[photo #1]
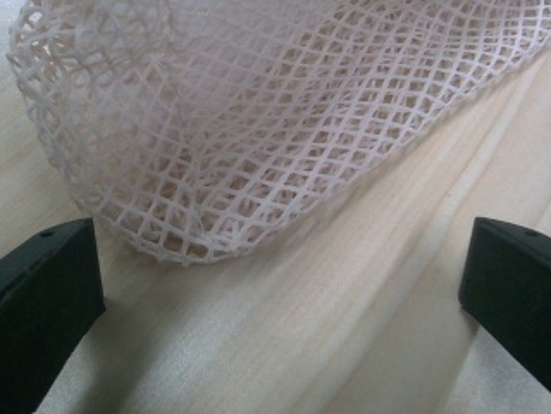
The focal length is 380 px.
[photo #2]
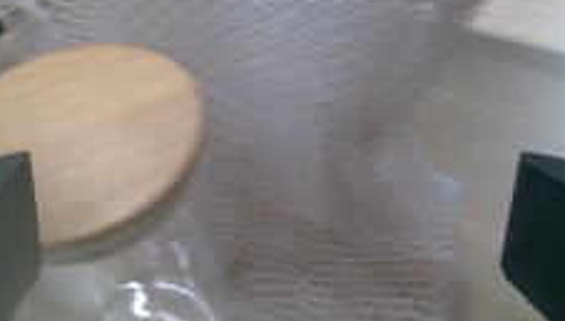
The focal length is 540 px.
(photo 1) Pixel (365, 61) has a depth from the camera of 13.3 centimeters.
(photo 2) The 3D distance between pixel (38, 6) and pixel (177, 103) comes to 6.9 centimeters.
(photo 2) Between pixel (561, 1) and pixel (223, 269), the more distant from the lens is pixel (561, 1).
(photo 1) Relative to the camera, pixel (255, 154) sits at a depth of 11.2 centimeters.
